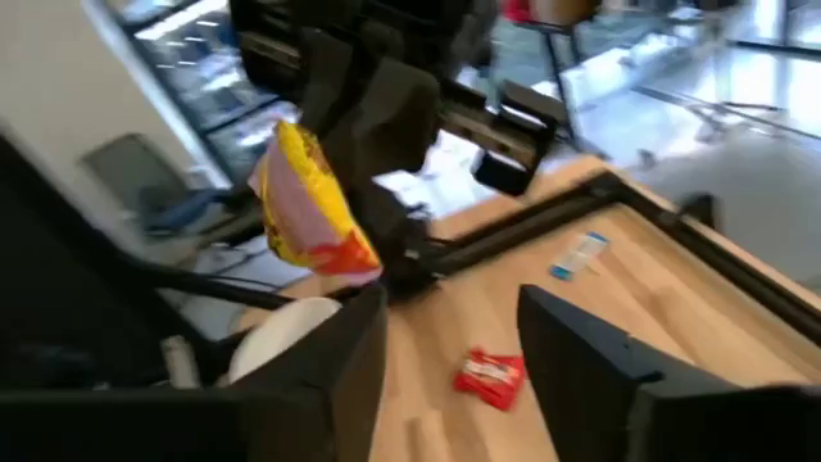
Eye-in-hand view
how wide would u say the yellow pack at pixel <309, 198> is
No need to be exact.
31 mm
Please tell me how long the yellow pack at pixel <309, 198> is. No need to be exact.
48 mm
